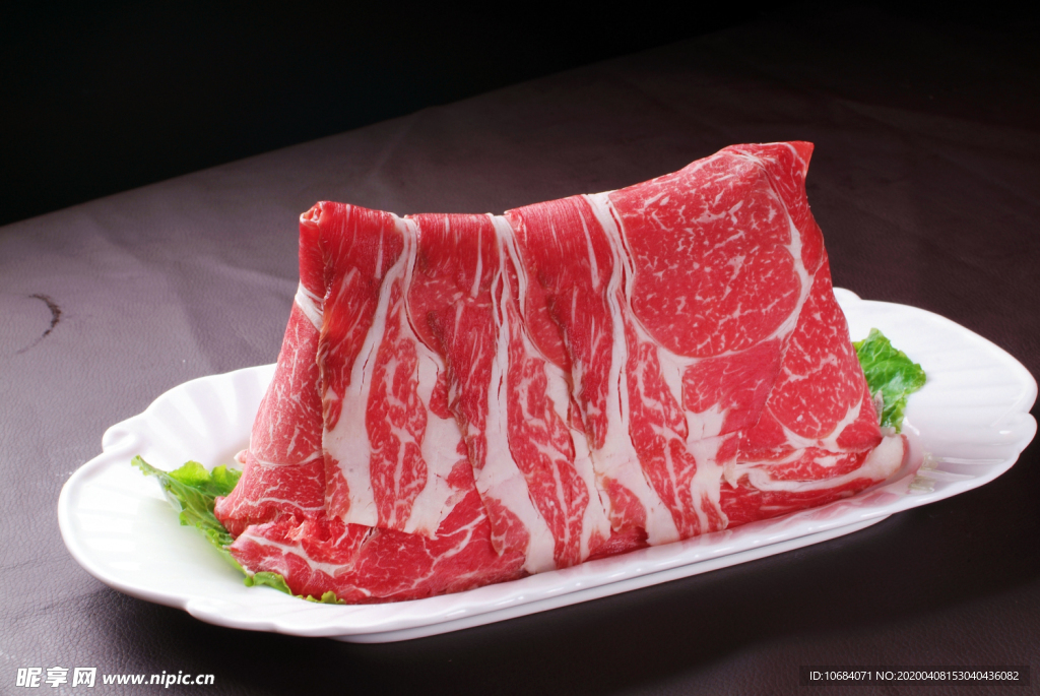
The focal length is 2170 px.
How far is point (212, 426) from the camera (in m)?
0.85
